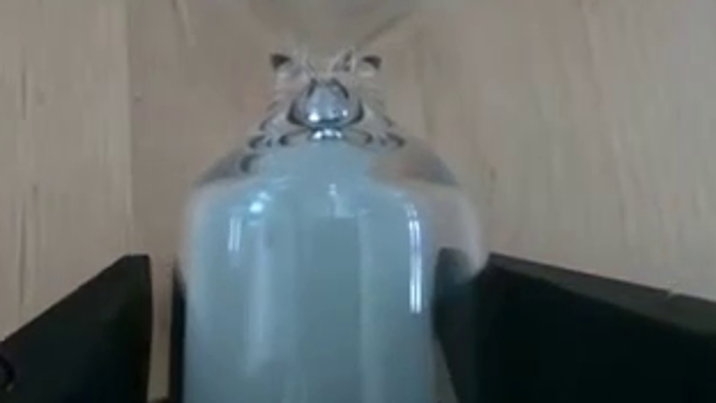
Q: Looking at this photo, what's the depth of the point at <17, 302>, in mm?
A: 107
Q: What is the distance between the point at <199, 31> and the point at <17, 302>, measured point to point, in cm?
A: 5.0
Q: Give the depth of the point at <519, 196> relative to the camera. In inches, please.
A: 4.5
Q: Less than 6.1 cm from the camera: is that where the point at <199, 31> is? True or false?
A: False.
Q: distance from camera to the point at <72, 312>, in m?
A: 0.081
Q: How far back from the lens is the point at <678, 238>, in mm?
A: 115
